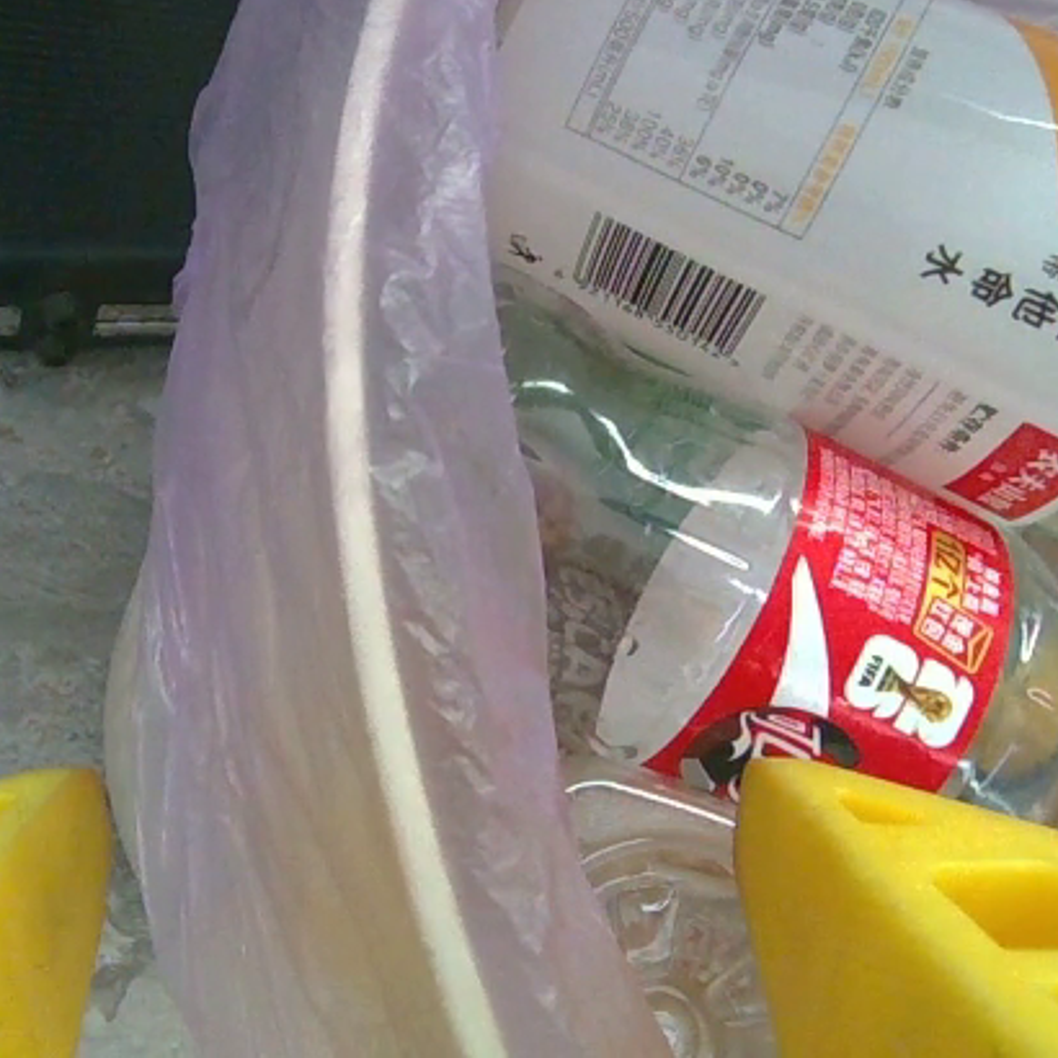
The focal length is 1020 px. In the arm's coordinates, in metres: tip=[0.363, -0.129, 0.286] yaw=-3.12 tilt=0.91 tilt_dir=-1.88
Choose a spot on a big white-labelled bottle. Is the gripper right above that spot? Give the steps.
Big white-labelled bottle: pixel (901, 218)
Spot straight below the gripper: (96, 854)
Error right in the picture ≈ 0.061 m
Error up in the picture ≈ 0.072 m
Picture right, in the arm's axes = (cos(yaw), sin(yaw)) = (cos(-3.12), sin(-3.12)) = (-1.000, -0.022)
Picture up, in the arm's axes = (-sin(yaw), cos(yaw)) = (0.022, -1.000)
Move = error right × picture right + error up × picture up = 0.061 × (-1.000, -0.022) + 0.072 × (0.022, -1.000) = (-0.059, -0.073) m
Target = tip + move = (0.363, -0.129) + (-0.059, -0.073) = (0.304, -0.202) m
Length of the move = √((-0.059)² + (-0.073)²) = 0.094 m
Lined up (within 0.02 m)? 0.094 ≥ 0.02, so no
